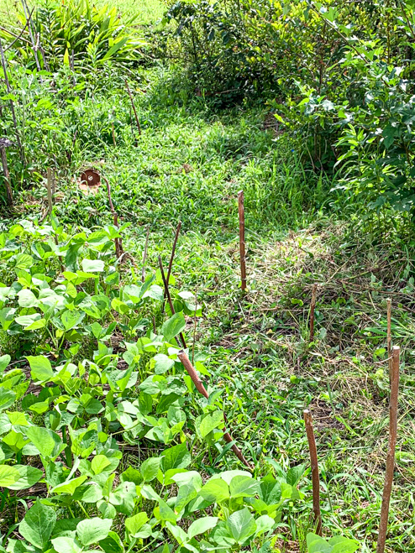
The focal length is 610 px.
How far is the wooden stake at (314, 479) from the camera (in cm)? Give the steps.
Opposite edges: (307, 409), (320, 535)
Real size ≈ 32.6 cm
Size in the image = √((320 − 307)² + (535 − 409)²) = 127 px
Depth = focal length × real size ÷ size in the image = 610 × 32.6 ÷ 127 = 156.6 cm
